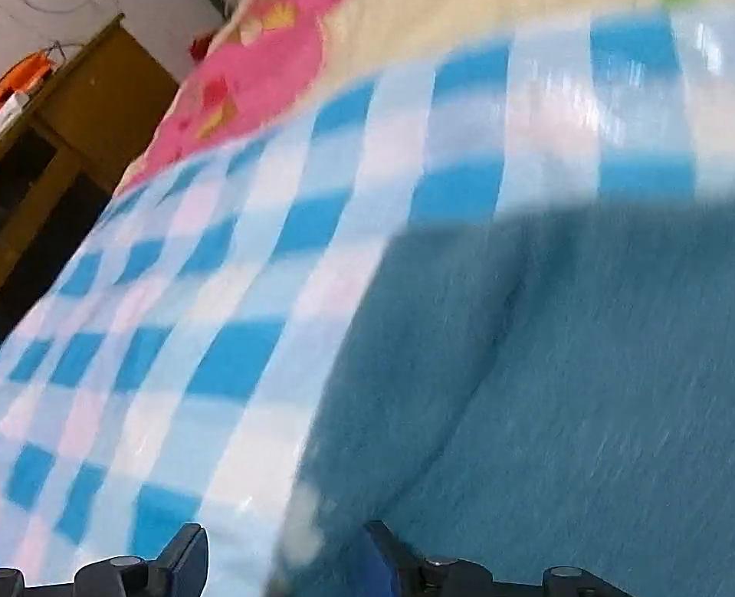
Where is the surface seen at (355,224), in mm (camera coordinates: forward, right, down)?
(357, -7, -46)

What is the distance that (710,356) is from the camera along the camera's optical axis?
0.146 metres

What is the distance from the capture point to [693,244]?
0.172 m

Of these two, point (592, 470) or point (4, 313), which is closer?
point (592, 470)

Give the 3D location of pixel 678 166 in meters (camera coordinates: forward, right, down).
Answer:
(0.267, 0.166, -0.075)

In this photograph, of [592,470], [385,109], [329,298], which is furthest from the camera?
[385,109]

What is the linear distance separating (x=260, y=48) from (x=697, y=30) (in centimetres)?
56.3

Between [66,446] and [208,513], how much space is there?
0.691 ft

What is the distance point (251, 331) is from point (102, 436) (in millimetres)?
143

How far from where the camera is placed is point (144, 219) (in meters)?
0.566

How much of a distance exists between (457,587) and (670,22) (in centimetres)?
36.1

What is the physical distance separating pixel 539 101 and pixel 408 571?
30.4 centimetres

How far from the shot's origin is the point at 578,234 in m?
0.197

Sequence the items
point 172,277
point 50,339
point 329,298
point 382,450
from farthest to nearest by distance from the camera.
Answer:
point 50,339 > point 172,277 > point 329,298 > point 382,450

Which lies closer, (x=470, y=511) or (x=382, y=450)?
(x=470, y=511)

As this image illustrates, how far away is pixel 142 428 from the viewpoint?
0.331m

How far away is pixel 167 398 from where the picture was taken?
333 millimetres

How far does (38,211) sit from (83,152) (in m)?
0.176

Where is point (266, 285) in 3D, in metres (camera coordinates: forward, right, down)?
(0.363, -0.064, -0.009)

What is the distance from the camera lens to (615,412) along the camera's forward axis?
153 millimetres

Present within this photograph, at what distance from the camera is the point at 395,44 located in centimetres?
51.9

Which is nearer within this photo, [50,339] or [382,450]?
[382,450]

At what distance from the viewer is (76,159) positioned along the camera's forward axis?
112.6 cm
